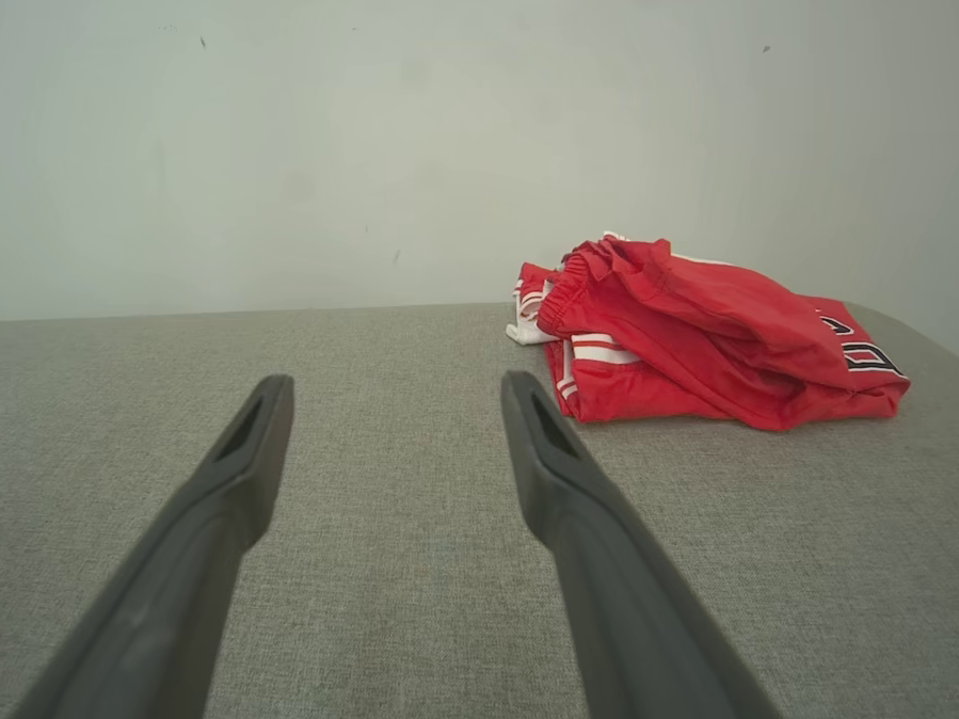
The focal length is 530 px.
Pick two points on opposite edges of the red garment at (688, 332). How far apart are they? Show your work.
Actual size ≈ 19.5 cm
Opposite edges: (538, 326), (869, 341)
Size in the image = √((869 - 538)² + (341 - 326)²) = 331 px
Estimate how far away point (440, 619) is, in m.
0.199
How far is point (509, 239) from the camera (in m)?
0.572
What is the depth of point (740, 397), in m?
0.275
